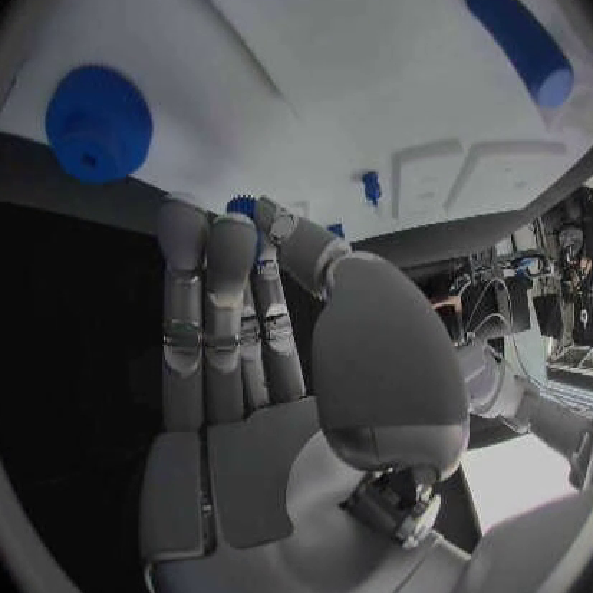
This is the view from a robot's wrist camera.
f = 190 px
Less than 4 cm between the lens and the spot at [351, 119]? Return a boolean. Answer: false
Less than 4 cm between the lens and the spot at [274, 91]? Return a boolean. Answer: false
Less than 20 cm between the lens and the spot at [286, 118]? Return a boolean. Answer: true
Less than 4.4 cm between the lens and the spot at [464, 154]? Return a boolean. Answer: false
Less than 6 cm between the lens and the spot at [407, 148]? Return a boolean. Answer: false
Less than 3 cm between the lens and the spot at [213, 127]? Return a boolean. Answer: false
